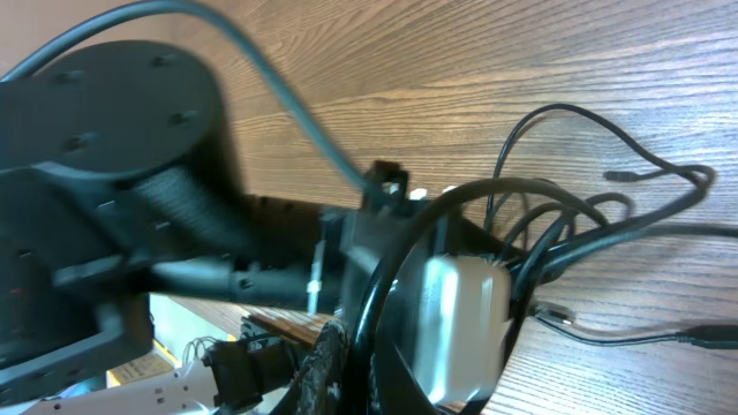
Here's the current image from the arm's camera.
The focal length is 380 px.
Compute the depth of point (477,210) in camera coordinates.
1: 4.6 inches
2: 8.4 inches
3: 15.5 inches

3

Checking: how far is point (344,376) from my camera right now?
1: 1.6 inches
2: 2.6 inches

2

How far is point (370,361) to point (43,148)?
1: 1.1 inches
2: 2.1 inches
3: 0.6 inches
4: 3.9 inches

4

depth of point (344,43)
1: 21.1 inches
2: 11.3 inches
3: 3.3 inches
4: 6.1 inches

1

In terms of distance from the camera, does point (43,148) exceed point (370,361)?
1: No
2: Yes

2

Depth estimate for point (487,75), please.
1: 9.0 inches
2: 5.2 inches
3: 15.4 inches
4: 26.4 inches

3

Can you tell how far point (217,196) is from the camera?
1: 4.8 inches
2: 2.8 inches

1

